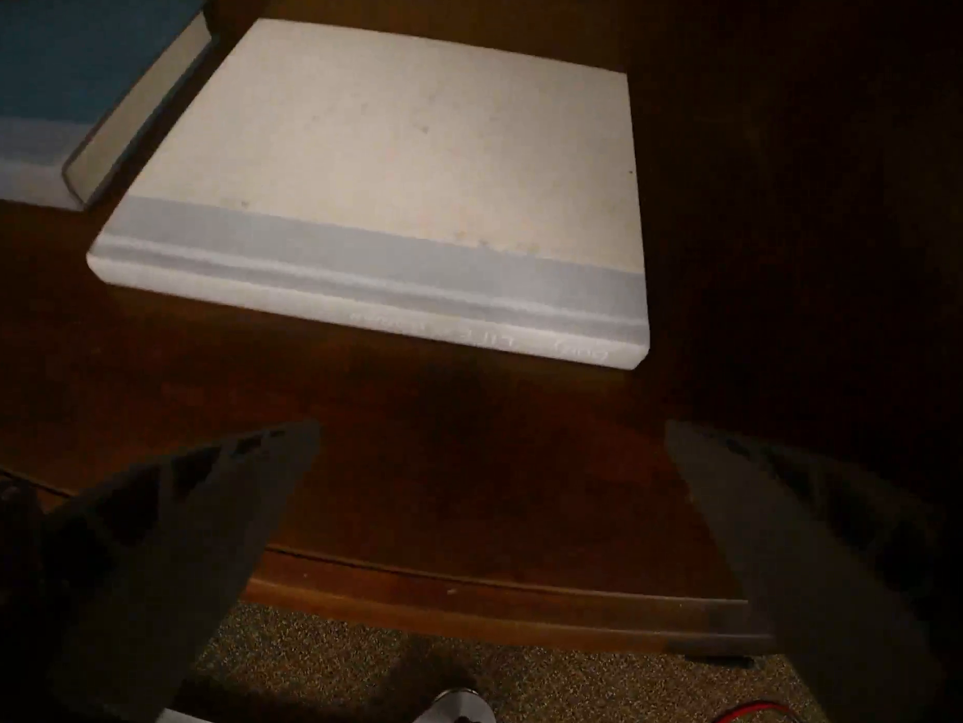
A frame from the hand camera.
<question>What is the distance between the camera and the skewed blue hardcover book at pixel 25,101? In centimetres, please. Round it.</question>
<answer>approx. 22 cm</answer>
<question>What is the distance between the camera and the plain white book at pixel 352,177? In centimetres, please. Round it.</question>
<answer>approx. 23 cm</answer>
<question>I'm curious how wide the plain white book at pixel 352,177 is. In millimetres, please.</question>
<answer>approx. 236 mm</answer>
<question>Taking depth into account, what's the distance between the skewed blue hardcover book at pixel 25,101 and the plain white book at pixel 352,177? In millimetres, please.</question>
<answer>approx. 191 mm</answer>
